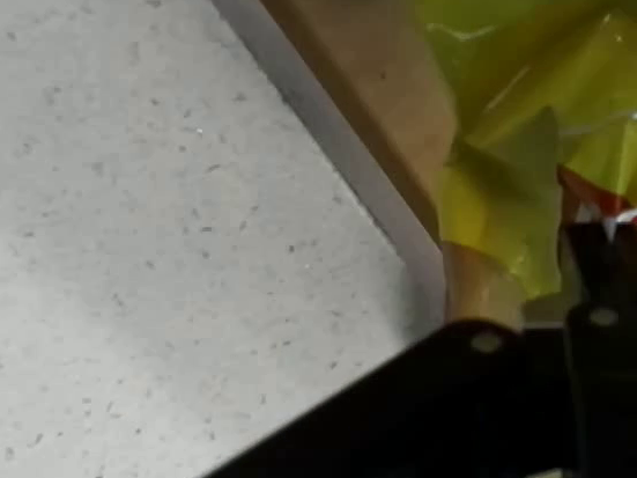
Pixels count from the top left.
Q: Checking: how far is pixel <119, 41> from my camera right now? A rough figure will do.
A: About 225 mm
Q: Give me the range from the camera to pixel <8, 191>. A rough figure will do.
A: About 250 mm
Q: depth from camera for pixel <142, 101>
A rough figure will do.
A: About 232 mm
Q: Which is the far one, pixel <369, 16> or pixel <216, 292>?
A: Pixel <369, 16>
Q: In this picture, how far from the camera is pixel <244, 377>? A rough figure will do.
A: About 270 mm
